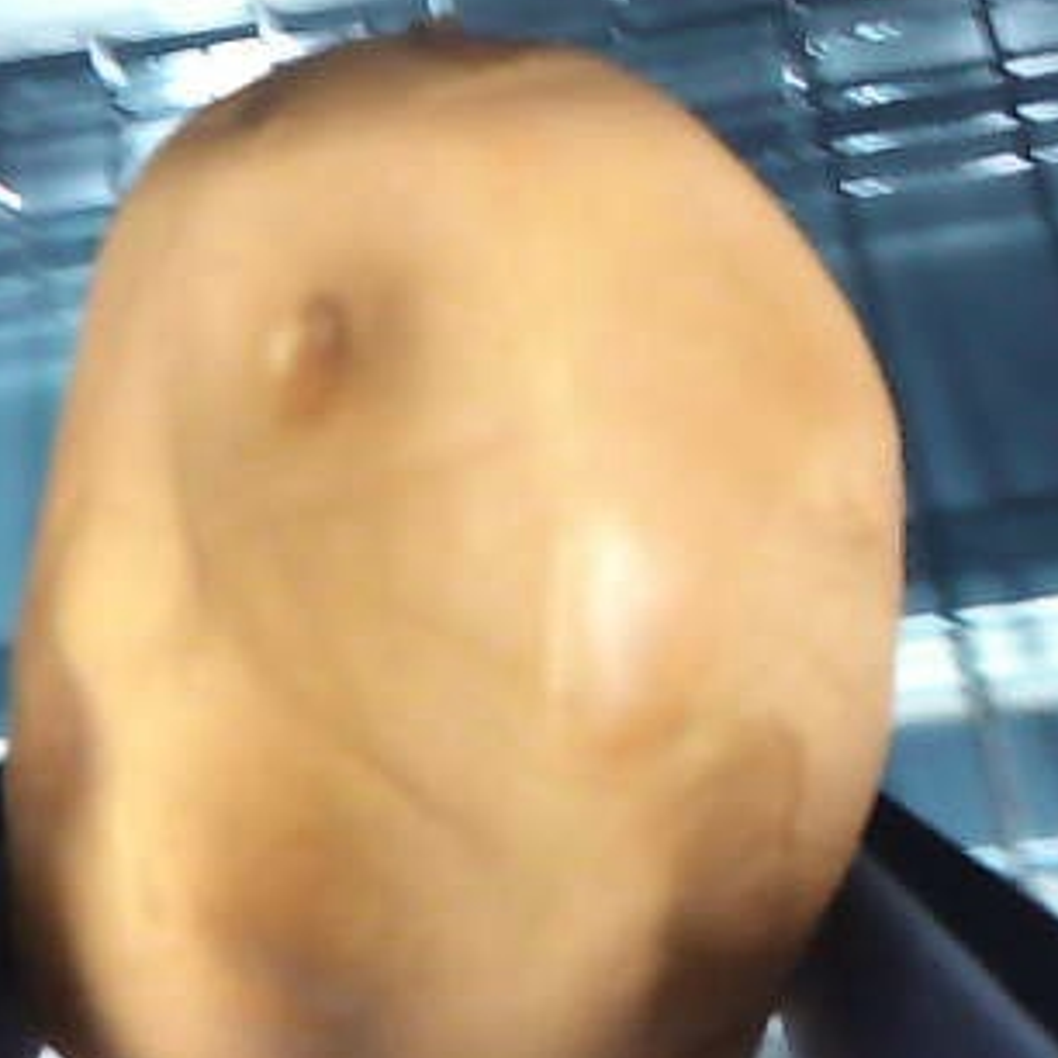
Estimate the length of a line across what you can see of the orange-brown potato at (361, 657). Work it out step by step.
Real span: about 4.9 cm
Opposite edges: (21, 630), (886, 700)
Span in pixels = sqrt((886 - 21)^2 + (700 - 630)^2) = 868 px
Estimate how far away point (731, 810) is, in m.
0.081
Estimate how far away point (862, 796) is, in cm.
8.9
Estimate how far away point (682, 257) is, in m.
0.079
